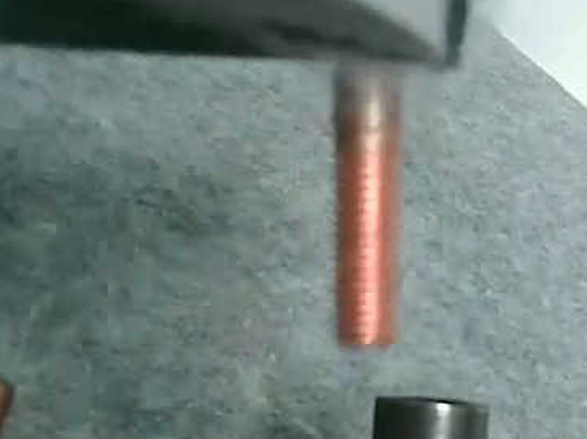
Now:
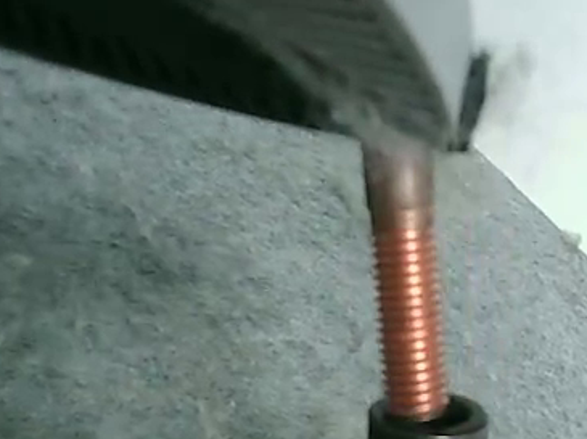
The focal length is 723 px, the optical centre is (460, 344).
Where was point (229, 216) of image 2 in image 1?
[258, 157]
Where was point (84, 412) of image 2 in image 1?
[123, 379]
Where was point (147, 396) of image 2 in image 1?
[185, 356]
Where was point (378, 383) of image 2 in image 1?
[424, 321]
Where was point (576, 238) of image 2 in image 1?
out of view
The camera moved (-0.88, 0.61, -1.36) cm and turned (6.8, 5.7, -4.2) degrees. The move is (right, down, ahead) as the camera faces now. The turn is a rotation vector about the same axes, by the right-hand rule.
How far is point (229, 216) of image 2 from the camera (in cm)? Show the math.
In image 1: (258, 157)
Lens distortion: small
With the camera's turn undone = (258, 157) rotated by (-6.8, -5.7, 4.2) degrees = (196, 225)
Parallax in x = 196 − 229 = -33 px
Pixels from centre = 196 − 460 = -264 px
Depth = (focal length × move right − pixels from centre × move ahead) / parallax = (723 × (-0.88) − (-264) × (-1.36)) / (-33) = (-636.24 − 359.04) / (-33) = -995.28 / (-33) = 30.2 cm
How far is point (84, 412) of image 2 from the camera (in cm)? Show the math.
In image 1: (123, 379)
Lens distortion: small
With the camera's turn undone = (123, 379) rotated by (-6.8, -5.7, 4.2) degrees = (21, 441)
Parallax in x = 21 − 84 = -63 px
Pixels from centre = 21 − 460 = -439 px
Depth = (focal length × move right − pixels from centre × move ahead) / parallax = (723 × (-0.88) − (-439) × (-1.36)) / (-63) = (-636.24 − 597.04) / (-63) = -1233.28 / (-63) = 19.6 cm
